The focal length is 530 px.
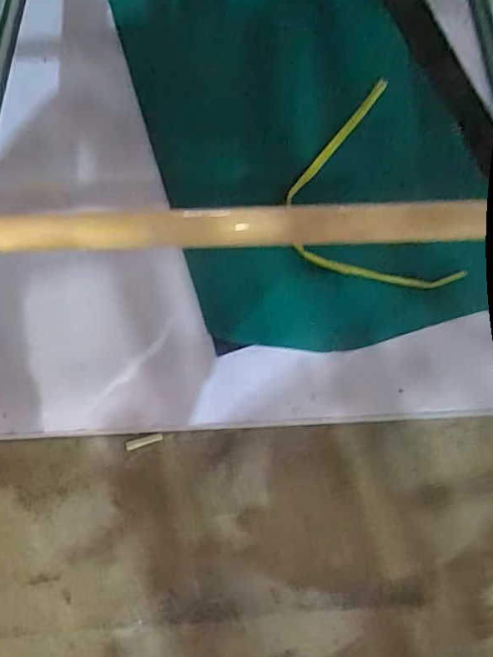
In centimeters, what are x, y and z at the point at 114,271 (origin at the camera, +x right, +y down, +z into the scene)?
(-16.6, -7.2, 66.9)

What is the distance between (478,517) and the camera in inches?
23.67

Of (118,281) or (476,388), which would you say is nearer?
(476,388)

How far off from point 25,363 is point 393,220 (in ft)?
1.522

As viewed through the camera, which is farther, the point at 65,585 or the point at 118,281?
the point at 118,281

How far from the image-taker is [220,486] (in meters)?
0.611

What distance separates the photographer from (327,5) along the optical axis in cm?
93.1

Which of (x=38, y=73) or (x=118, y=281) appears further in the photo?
(x=38, y=73)

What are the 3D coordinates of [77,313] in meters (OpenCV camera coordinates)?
(-0.210, -0.019, 0.658)

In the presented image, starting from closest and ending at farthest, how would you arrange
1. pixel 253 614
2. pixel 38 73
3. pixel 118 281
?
pixel 253 614 < pixel 118 281 < pixel 38 73

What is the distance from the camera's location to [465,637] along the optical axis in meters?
0.565

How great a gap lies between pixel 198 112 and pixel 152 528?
0.832m

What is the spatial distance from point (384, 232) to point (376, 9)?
0.732 meters

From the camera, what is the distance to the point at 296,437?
2.050ft

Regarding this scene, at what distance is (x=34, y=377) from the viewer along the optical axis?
629 mm

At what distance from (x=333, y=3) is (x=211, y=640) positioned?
3.278ft

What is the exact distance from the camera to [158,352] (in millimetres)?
618

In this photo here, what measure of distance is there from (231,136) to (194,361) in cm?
66.9

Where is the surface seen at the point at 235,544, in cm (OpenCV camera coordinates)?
(-1.2, 24.3, 59.6)

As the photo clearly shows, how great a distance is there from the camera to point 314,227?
0.391 metres

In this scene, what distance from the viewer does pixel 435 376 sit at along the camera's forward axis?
24.09 inches

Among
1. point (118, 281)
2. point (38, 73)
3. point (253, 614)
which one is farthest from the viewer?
point (38, 73)

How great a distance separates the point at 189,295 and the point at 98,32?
1.457ft
